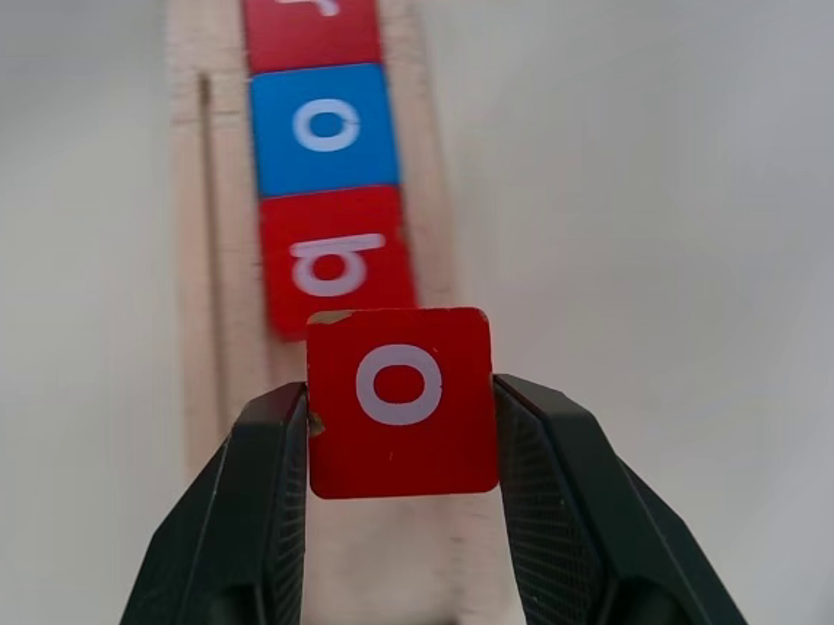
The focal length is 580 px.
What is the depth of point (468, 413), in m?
0.10
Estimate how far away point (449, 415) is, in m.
0.10
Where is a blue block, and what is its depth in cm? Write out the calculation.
Position in the image: (323, 120)
Edge pixels: (254, 136), (391, 122)
Span in pixels = √((391 − 254)² + (136 − 122)²) = 138 px
Actual span ≈ 3.0 cm
Depth = focal length × actual span ÷ span in pixels = 580 × 3.0 ÷ 138 = 12.6 cm
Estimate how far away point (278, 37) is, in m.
0.13
